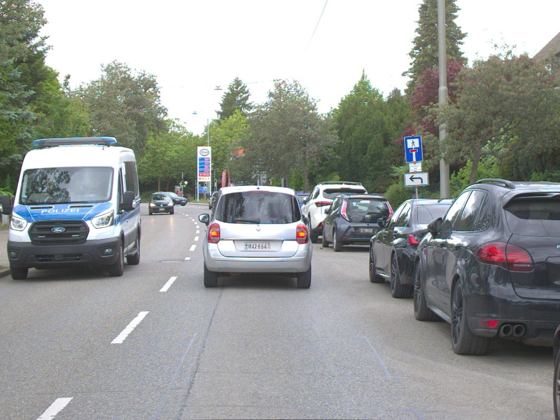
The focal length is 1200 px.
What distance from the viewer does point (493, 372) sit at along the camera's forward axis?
33.6 feet

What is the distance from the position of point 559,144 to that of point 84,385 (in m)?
23.1

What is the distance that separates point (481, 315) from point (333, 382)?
1.83 meters

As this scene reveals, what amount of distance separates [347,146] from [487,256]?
203 feet

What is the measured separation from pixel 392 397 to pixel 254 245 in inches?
343

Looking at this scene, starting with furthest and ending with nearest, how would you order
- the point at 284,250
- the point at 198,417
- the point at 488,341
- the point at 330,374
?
the point at 284,250 → the point at 488,341 → the point at 330,374 → the point at 198,417

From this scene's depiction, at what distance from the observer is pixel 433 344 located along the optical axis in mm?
12001

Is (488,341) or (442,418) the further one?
(488,341)

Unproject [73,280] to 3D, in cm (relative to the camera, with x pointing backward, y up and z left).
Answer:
(-2060, -121, 355)

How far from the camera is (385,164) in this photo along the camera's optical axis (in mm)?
65298

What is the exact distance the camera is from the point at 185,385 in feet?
30.3

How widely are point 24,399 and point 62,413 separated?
0.80 metres

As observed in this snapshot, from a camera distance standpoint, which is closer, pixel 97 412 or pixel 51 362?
pixel 97 412

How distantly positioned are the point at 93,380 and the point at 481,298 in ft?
11.4

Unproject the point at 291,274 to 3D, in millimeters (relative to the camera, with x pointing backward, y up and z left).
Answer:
(-17630, -939, -170)

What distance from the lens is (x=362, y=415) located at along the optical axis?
26.9 feet

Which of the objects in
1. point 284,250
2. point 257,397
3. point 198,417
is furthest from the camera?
point 284,250

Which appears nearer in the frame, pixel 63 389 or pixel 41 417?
pixel 41 417

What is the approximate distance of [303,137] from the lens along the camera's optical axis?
66024 mm

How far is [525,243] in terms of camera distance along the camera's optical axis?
10.4 metres

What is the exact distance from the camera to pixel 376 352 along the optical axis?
11.3 m

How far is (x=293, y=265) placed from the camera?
1740 centimetres

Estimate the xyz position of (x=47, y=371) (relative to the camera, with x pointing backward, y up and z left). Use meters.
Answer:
(-10.17, -1.36, 1.97)
